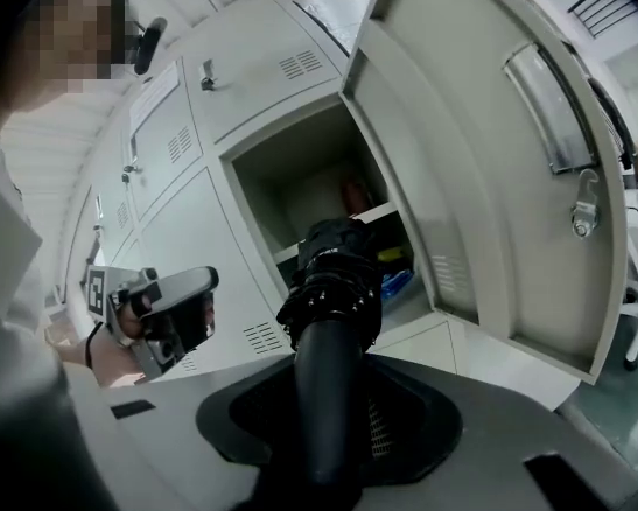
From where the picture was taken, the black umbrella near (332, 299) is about 9.7 centimetres away.
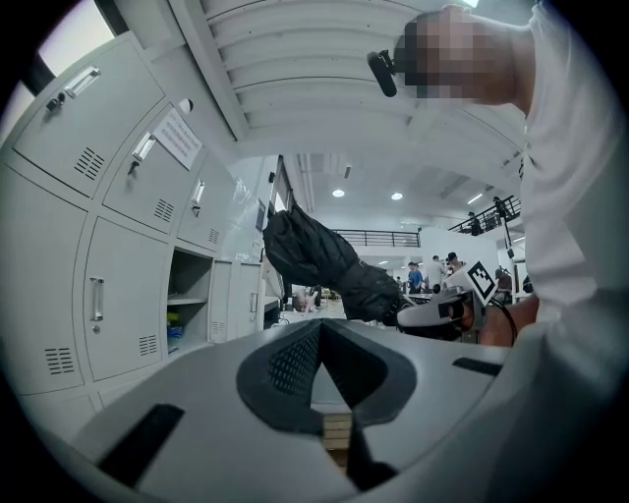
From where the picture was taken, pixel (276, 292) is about 219.3 centimetres away.
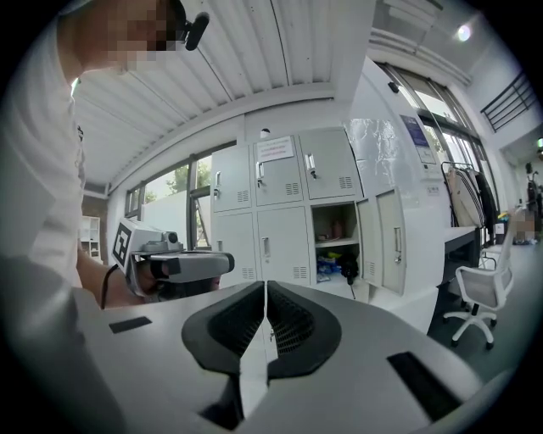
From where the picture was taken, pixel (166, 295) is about 14.0 centimetres away.
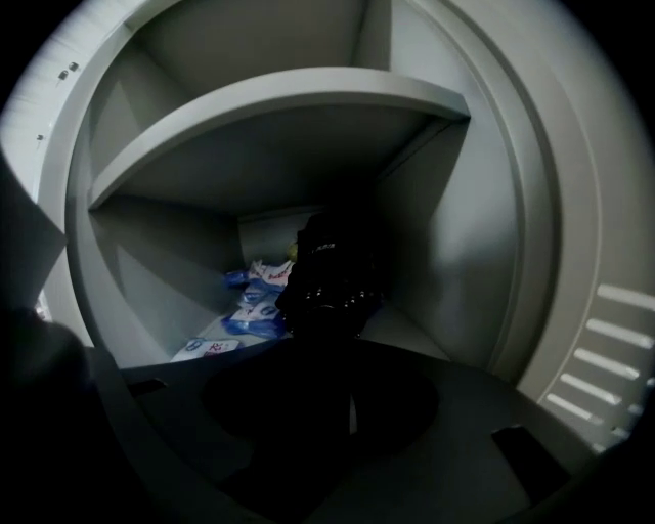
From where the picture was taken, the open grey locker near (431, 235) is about 13.3 centimetres away.
